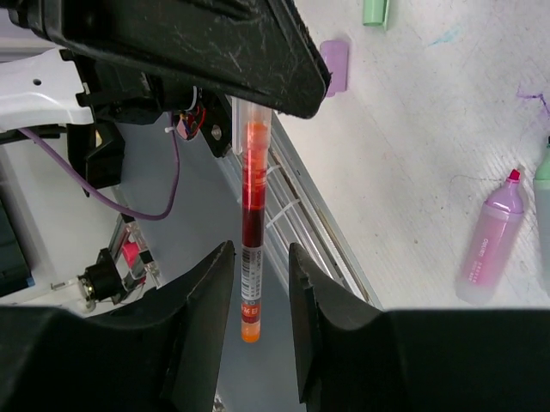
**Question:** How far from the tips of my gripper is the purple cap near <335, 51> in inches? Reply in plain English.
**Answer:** 7.8 inches from the fingertips.

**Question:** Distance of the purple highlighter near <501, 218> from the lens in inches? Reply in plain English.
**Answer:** That's 8.5 inches.

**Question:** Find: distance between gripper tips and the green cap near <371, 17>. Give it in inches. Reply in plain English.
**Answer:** The gap is 7.5 inches.

